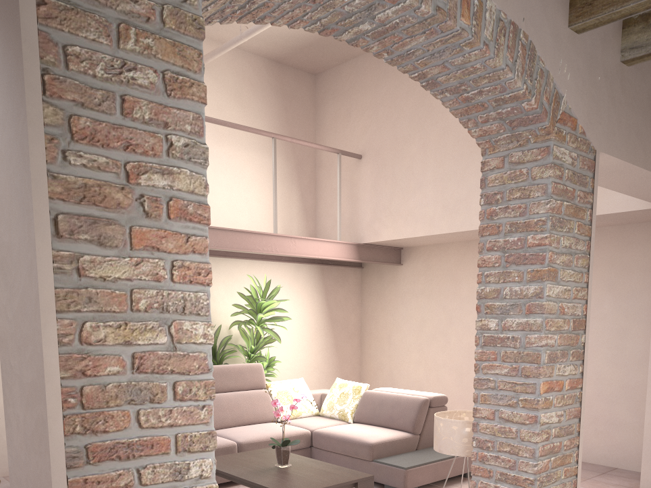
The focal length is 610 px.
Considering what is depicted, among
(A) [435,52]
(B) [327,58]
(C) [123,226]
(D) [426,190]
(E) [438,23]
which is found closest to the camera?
(C) [123,226]

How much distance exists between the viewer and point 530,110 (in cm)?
290

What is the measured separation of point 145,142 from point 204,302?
1.37 ft

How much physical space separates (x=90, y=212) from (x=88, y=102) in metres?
0.25

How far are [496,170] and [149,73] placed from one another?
196cm

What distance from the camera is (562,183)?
3013 millimetres

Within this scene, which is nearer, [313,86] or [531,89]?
[531,89]

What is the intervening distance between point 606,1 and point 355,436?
3.48 metres

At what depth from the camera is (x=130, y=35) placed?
1.67m

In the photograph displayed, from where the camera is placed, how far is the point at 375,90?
728 centimetres

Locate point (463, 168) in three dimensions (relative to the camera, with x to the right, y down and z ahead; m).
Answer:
(1.34, -0.70, 6.24)

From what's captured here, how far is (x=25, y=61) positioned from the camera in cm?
150

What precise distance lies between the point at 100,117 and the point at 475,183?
16.2 feet

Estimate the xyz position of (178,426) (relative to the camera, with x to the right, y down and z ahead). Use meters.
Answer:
(-0.40, 0.49, 1.62)

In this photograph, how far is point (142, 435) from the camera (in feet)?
5.09

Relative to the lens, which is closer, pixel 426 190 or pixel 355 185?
pixel 426 190

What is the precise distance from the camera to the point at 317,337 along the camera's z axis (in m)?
7.62

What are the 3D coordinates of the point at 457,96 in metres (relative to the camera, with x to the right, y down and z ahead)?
(0.60, -0.64, 2.99)

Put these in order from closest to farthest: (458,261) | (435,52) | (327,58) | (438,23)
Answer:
(438,23) < (435,52) < (458,261) < (327,58)

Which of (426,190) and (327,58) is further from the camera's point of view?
(327,58)

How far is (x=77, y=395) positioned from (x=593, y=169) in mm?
2715

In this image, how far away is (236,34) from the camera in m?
7.07

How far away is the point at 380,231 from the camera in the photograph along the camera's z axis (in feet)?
23.1
